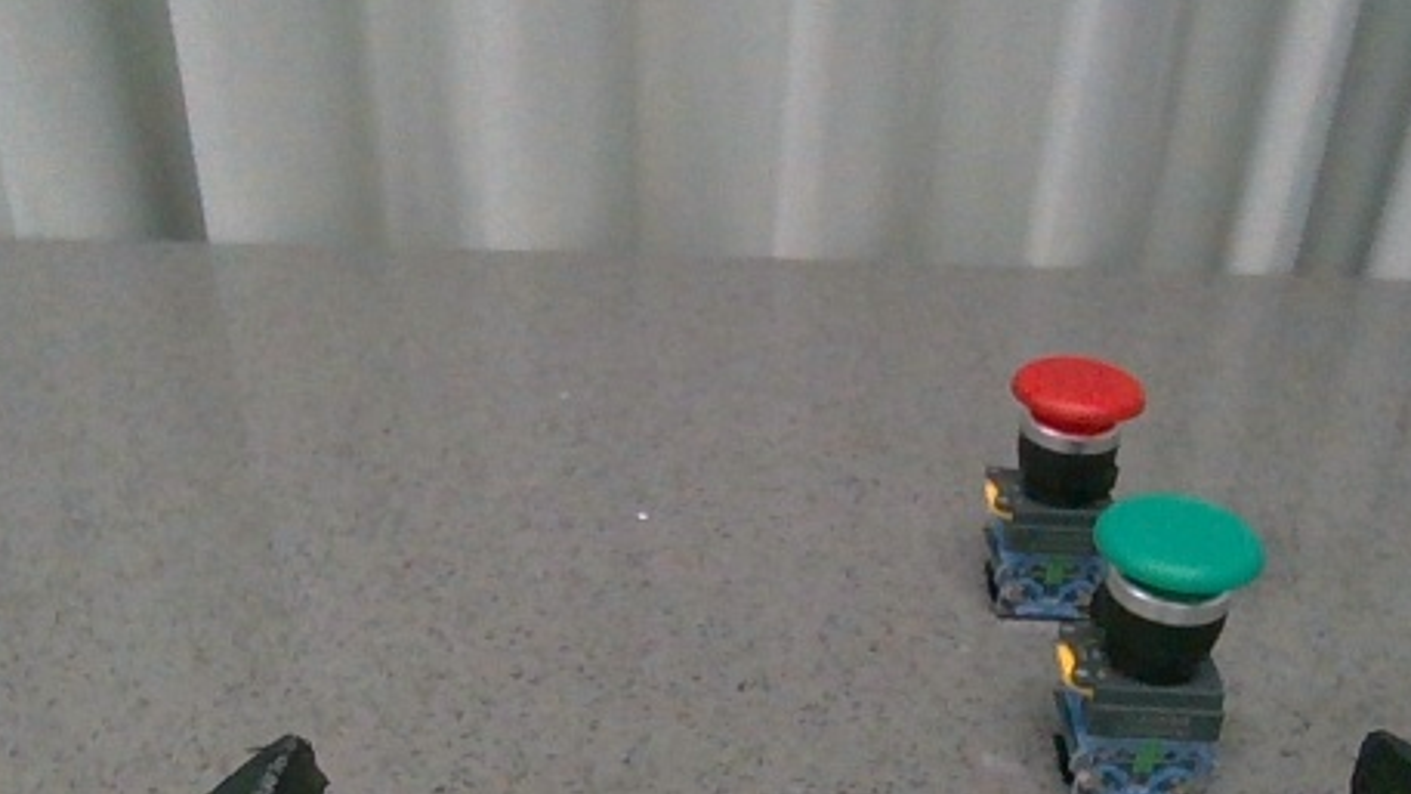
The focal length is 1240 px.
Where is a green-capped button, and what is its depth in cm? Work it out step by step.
Pixel: (1171, 542)
Edge pixels: (1101, 520), (1259, 572)
Size in the image = √((1259 - 1101)² + (572 - 520)²) = 166 px
Actual size ≈ 3.5 cm
Distance = focal length · actual size / size in the image = 1240 · 3.5 / 166 = 26.1 cm
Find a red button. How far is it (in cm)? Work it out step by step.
Pixel: (1072, 393)
Edge pixels: (1014, 395), (1143, 395)
Size in the image = 1143 - 1014 = 129 px
Actual size ≈ 3.6 cm
Distance = focal length · actual size / size in the image = 1240 · 3.6 / 129 = 34.6 cm
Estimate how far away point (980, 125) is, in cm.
66.2
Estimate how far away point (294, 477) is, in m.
0.45
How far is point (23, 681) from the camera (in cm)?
34.1
